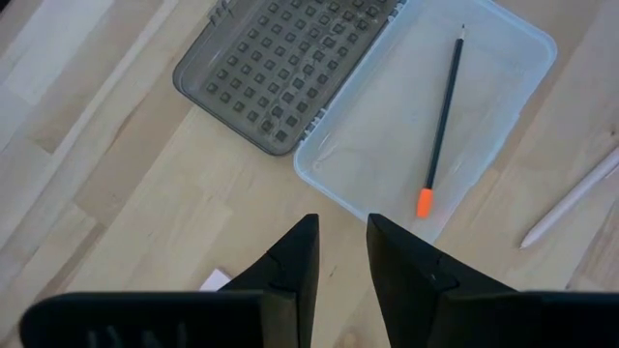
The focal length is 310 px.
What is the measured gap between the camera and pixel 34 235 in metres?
0.308

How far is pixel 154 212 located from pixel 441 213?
26.9 centimetres

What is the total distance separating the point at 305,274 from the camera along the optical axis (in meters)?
0.068

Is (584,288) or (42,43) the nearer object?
(584,288)

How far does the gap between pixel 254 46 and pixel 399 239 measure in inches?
10.89

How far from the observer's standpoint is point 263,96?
30.0 centimetres

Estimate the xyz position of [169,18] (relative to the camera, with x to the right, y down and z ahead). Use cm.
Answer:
(-15.1, -16.8, 32.9)

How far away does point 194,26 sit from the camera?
0.325 metres

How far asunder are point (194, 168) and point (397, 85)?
0.210 metres

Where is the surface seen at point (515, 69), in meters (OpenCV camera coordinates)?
(0.186, -0.099, 0.284)

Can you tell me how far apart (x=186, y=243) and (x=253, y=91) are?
159mm

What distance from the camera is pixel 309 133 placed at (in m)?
0.287

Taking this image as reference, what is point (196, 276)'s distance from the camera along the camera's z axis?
29.4cm

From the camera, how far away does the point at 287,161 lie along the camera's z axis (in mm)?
298

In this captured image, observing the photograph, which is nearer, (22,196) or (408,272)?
(408,272)

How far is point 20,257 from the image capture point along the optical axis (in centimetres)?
30.7

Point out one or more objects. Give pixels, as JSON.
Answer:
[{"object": "clear case", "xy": [425, 97]}]

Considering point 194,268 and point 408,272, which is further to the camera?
point 194,268
